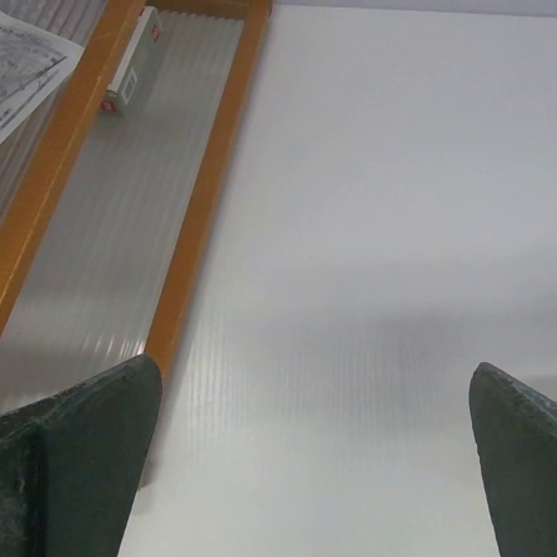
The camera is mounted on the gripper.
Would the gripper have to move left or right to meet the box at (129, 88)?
Left
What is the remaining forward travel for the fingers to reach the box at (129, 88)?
Around 37.0 cm
